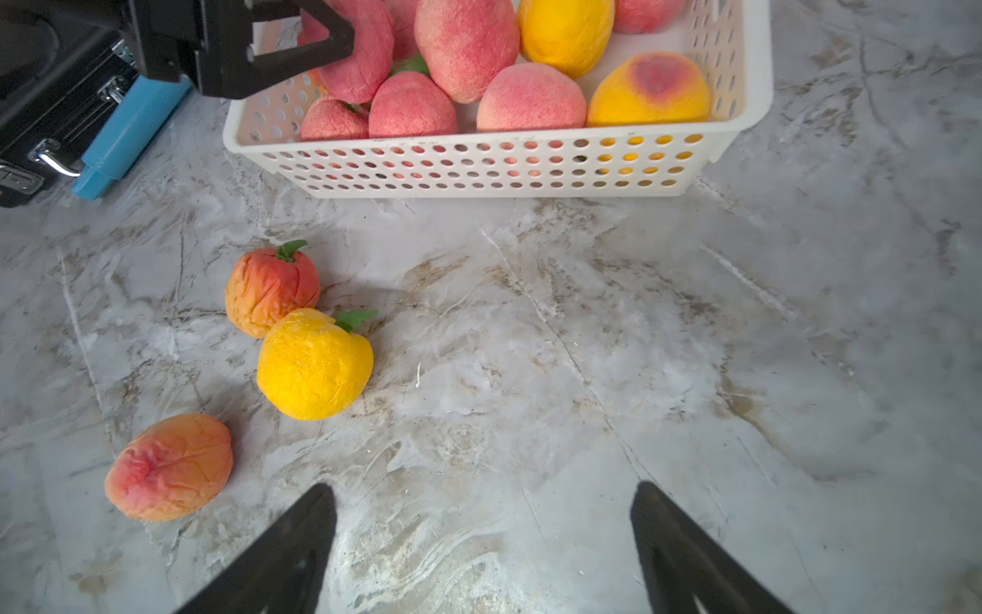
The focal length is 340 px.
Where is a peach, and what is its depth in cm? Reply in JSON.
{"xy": [169, 474], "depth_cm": 23.0}
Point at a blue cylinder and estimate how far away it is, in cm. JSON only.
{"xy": [151, 99], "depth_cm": 36.3}
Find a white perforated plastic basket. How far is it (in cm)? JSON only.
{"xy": [632, 160], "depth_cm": 21.0}
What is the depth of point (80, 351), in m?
0.348
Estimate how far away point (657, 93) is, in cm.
19.7
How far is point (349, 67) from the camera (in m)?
0.239
